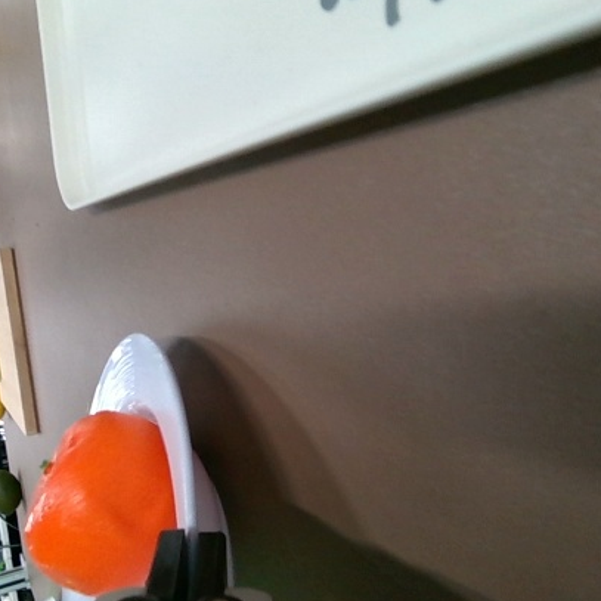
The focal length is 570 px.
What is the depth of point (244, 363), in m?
0.204
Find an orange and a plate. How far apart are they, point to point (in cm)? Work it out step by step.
Orange: pixel (104, 498), depth ≈ 19.1 cm
Plate: pixel (136, 386), depth ≈ 22.9 cm
Offset across the image ≈ 3.6 cm
Depth offset = 22.9 − 19.1 = 3.8 cm
Straight-line distance = √(offset across the image² + depth offset²) = √(3.6² + 3.8²) = 5.2 cm
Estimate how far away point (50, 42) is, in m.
0.345
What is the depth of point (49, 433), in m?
0.652
